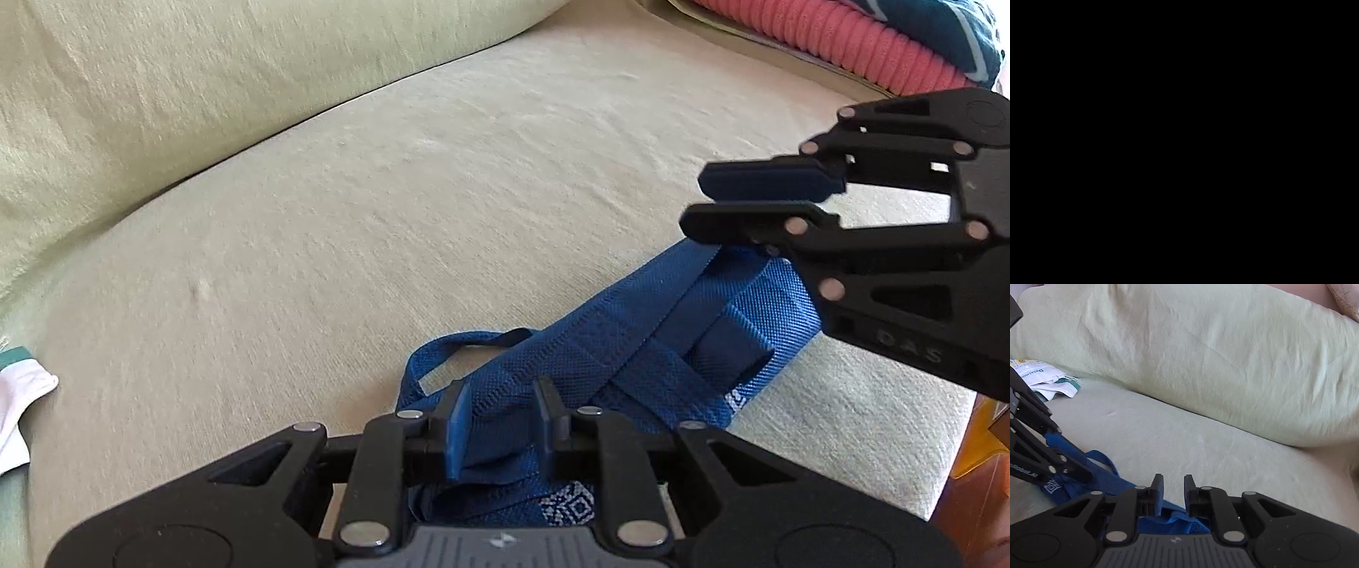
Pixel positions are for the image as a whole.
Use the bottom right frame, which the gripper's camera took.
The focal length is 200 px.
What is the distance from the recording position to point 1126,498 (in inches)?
3.31

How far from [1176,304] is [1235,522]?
1.996 feet

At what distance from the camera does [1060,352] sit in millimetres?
669

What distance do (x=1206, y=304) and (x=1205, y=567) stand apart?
606 mm

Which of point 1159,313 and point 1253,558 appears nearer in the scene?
point 1253,558

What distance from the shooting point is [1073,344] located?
655 mm

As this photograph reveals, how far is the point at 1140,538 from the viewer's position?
5.6cm

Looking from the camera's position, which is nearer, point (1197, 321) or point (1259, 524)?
point (1259, 524)

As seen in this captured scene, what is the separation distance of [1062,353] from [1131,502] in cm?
81.3

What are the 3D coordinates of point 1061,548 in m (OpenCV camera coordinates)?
(-0.035, 0.035, 0.043)

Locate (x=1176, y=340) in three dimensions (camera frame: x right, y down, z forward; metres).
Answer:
(-0.021, -0.249, 0.554)

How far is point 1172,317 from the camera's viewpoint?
1.772 feet

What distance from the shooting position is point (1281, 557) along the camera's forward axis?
43 millimetres

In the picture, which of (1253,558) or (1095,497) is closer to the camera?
(1253,558)

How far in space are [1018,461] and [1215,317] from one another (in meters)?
0.559

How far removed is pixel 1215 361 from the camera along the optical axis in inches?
21.12

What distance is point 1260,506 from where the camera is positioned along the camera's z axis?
7.5 cm
